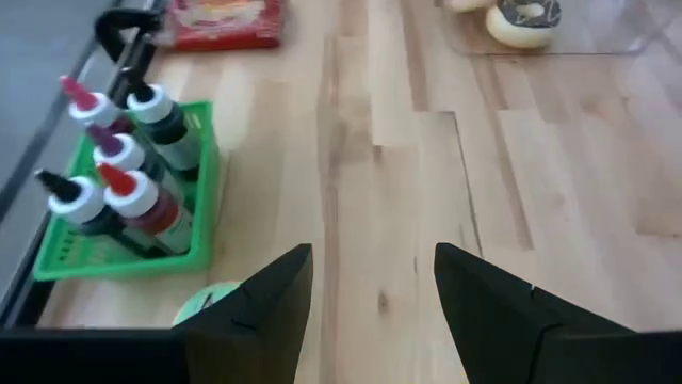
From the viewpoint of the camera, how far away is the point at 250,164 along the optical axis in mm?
342

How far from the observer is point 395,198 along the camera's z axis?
315 millimetres

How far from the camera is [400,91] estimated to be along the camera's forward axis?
38.0 cm

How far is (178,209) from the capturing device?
253mm

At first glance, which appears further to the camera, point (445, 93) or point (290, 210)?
point (445, 93)

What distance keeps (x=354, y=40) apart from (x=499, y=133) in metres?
0.21

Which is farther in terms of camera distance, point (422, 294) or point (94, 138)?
point (422, 294)

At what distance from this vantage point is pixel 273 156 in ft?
1.13

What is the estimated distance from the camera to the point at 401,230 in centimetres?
30.0

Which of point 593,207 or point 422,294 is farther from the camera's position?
point 593,207

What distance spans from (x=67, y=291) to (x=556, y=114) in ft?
1.59

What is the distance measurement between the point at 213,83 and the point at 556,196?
0.38 m

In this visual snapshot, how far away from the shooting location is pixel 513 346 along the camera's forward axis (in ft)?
0.22

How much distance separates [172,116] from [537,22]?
389 mm

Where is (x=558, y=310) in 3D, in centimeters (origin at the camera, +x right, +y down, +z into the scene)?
(4.0, 2.2, 6.4)

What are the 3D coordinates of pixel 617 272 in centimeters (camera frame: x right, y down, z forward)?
(21.8, 6.2, 27.3)

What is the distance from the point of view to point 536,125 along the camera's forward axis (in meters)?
0.35

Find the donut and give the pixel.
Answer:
(208,304)
